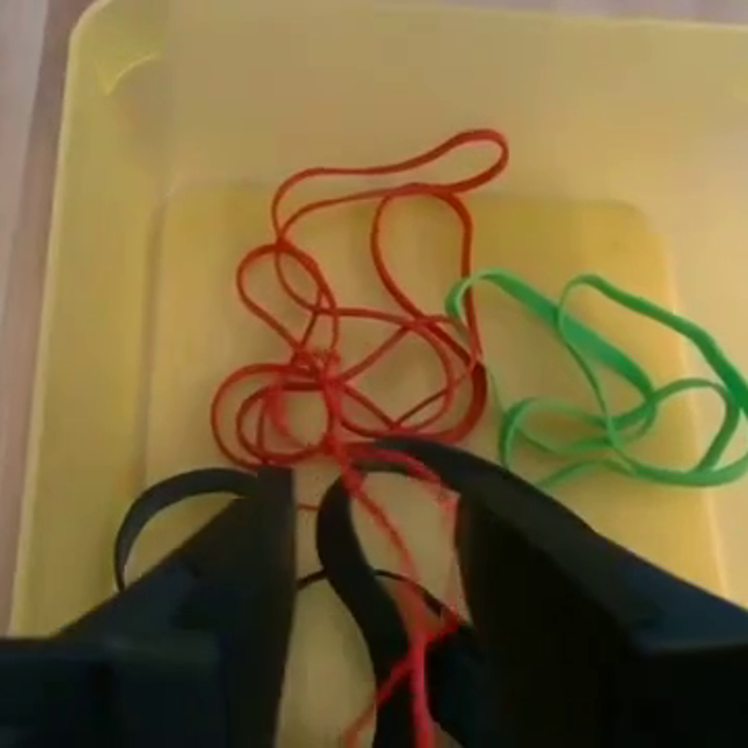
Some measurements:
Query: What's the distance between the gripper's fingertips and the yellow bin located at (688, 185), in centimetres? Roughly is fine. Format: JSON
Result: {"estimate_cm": 17}
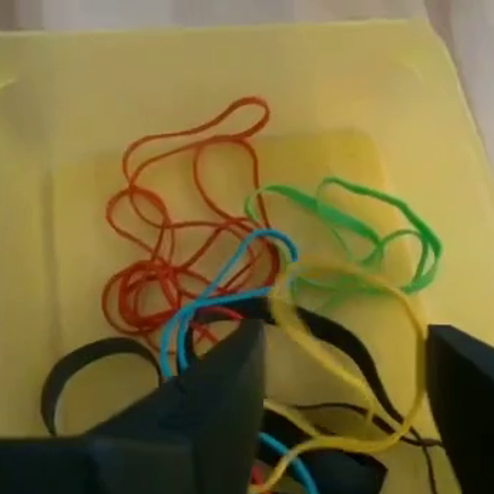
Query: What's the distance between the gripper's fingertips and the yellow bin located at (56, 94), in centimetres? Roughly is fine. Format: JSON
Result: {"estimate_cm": 15}
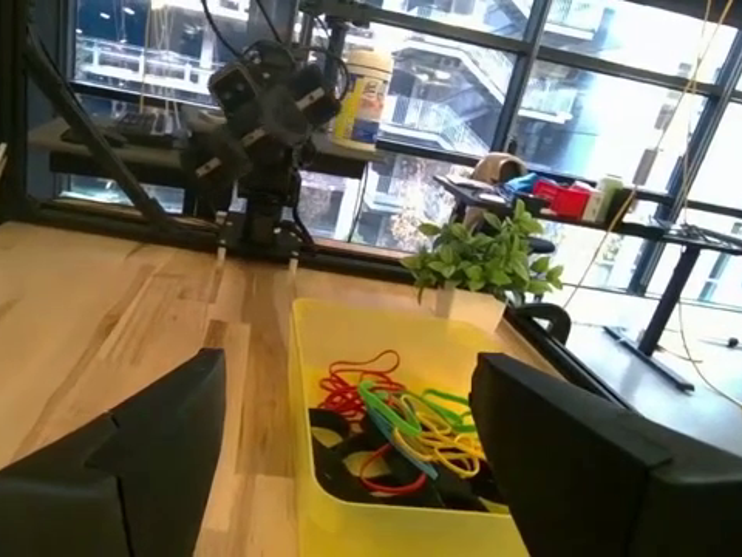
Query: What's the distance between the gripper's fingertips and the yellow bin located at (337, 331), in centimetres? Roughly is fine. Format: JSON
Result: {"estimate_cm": 37}
